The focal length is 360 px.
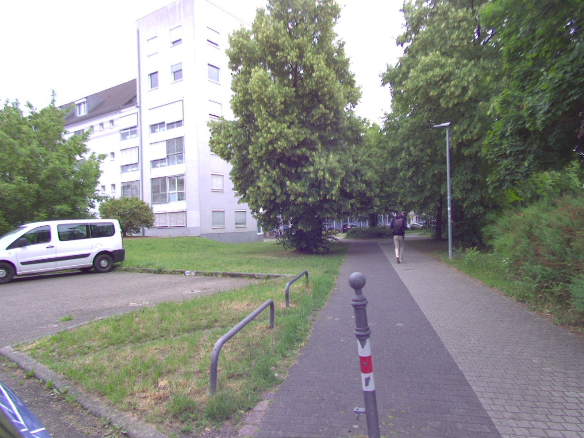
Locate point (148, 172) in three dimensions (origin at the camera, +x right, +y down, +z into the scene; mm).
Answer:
(-13024, -4064, 33099)

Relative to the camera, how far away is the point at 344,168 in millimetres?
15653

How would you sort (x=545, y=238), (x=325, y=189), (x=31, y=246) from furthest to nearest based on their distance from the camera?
(x=325, y=189), (x=31, y=246), (x=545, y=238)

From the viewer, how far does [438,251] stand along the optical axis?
1656cm

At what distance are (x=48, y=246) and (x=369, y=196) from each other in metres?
11.9

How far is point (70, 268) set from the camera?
1258 centimetres

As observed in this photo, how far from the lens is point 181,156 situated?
30.9 metres

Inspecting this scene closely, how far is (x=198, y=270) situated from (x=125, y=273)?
11.8ft

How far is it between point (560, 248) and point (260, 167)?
11353 millimetres

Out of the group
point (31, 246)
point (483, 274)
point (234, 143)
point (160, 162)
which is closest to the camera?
point (483, 274)

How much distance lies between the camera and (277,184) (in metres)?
15.0

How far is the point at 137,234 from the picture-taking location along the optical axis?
98.9ft

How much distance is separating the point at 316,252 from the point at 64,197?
532 inches

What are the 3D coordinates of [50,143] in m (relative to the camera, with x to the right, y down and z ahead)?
(-13.00, -3.96, 19.75)

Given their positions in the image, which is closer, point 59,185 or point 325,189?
point 325,189

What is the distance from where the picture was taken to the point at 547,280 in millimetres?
5611

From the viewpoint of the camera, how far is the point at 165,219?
31843 millimetres

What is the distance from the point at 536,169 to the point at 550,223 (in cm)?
365

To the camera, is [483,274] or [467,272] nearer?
[483,274]

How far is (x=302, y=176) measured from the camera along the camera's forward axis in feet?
49.9

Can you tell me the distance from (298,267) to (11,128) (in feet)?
58.2

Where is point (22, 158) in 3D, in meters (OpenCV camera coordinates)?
(-13.25, -2.91, 18.08)
